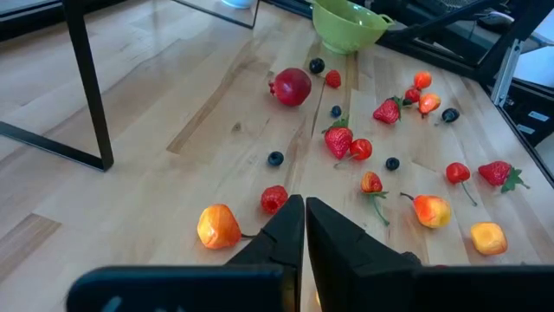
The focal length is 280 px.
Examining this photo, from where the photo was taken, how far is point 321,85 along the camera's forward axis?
446 millimetres

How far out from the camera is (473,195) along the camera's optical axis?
14.02 inches

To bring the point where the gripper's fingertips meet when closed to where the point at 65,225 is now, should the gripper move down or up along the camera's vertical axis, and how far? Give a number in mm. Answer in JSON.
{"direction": "down", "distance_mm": 30}

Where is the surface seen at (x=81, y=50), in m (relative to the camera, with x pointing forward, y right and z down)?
(0.177, -0.127, -0.069)

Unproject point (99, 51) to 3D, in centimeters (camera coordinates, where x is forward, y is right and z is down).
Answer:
(36.2, -23.4, -13.9)

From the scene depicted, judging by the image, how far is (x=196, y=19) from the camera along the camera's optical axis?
492 mm

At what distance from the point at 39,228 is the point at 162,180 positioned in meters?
0.090

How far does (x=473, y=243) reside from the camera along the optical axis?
29.5 cm

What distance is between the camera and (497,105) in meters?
0.581

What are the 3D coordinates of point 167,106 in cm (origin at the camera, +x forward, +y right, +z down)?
(32.2, -12.9, -6.0)

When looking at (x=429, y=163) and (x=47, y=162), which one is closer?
(x=47, y=162)

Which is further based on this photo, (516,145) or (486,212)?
(516,145)

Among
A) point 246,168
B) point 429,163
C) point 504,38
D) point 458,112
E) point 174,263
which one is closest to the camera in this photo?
point 174,263

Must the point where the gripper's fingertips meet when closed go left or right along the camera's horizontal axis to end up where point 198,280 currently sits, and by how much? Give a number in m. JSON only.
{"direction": "left", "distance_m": 0.020}

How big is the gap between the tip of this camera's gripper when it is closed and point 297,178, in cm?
18.8

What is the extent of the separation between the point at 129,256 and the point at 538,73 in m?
0.915

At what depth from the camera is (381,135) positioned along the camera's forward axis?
397mm

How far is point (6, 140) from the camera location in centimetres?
23.7

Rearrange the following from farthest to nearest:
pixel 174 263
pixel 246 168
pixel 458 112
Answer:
pixel 458 112, pixel 246 168, pixel 174 263

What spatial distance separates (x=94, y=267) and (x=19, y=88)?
0.736 ft

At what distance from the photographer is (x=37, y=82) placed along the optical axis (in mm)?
297

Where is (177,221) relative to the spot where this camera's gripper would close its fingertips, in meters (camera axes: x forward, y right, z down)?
(0.118, -0.093, 0.032)

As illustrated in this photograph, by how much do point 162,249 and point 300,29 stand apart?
0.515m

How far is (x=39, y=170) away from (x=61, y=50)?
19.9 cm

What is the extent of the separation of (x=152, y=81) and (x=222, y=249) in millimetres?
238

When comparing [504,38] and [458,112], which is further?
[504,38]

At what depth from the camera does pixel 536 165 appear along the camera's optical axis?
44.9cm
